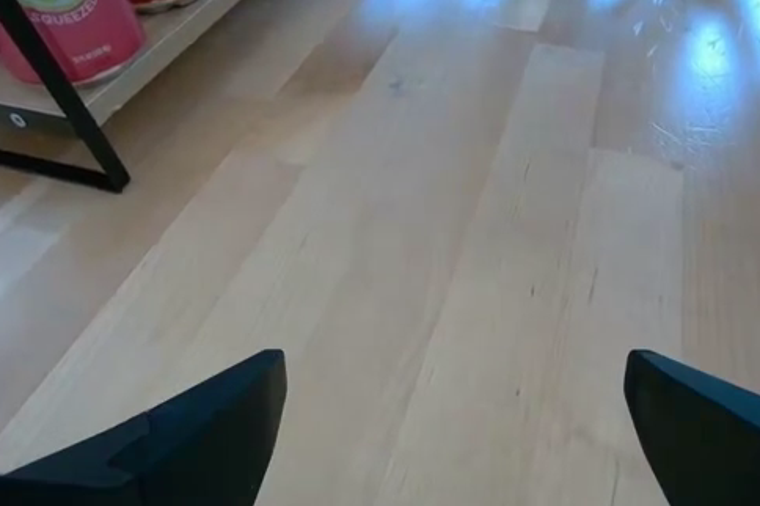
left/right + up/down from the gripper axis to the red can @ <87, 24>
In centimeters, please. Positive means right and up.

-15, 9

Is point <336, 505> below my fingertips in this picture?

yes

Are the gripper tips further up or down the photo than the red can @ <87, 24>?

down

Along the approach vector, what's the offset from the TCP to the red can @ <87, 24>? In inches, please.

6

